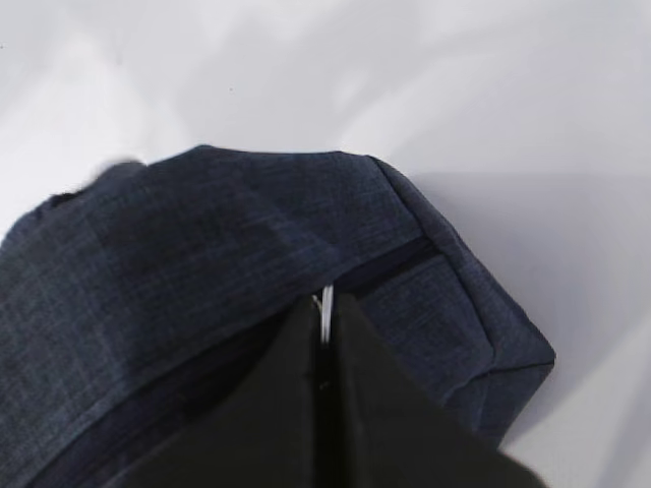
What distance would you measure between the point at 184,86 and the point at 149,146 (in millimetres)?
53

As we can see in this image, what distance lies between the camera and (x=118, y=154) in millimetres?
398

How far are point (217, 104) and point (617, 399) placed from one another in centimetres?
29.5

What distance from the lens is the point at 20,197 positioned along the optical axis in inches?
17.69

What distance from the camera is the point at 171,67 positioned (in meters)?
0.383

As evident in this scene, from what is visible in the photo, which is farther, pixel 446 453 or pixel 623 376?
pixel 623 376

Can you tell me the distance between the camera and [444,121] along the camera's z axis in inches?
10.82

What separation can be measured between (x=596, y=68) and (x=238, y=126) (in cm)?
21.6

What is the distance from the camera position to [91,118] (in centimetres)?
42.0

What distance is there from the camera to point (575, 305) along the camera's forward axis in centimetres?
23.3

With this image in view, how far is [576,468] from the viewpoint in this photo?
0.225m

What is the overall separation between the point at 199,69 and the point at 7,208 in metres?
0.236

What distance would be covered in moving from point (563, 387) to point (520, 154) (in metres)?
0.114

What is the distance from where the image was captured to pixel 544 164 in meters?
0.247

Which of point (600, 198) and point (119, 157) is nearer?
point (600, 198)

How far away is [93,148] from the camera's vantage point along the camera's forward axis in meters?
0.414

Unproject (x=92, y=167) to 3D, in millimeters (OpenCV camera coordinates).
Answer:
(-193, -48, 411)

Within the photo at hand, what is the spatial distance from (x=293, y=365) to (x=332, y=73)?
258mm

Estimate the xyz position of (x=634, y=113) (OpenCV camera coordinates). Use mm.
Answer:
(141, -52, 232)

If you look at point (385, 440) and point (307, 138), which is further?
point (307, 138)

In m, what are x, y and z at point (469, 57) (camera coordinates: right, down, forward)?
(0.077, -0.091, 0.273)

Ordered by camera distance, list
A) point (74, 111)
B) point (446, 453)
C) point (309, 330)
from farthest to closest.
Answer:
point (74, 111) → point (309, 330) → point (446, 453)

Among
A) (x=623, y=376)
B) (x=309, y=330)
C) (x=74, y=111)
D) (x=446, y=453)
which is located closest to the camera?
(x=446, y=453)
